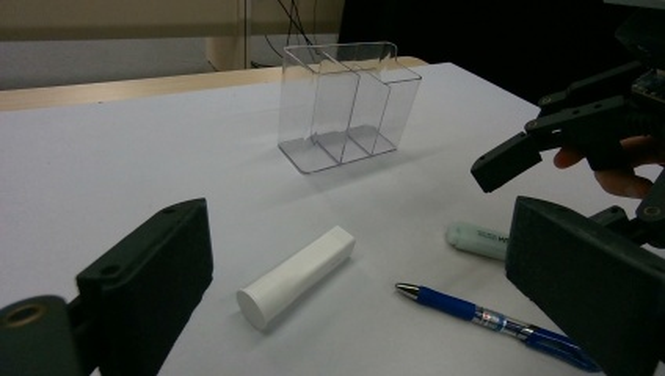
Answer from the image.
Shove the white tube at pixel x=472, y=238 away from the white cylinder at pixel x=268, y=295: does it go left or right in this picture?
right
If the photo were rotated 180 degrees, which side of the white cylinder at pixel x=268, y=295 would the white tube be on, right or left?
left
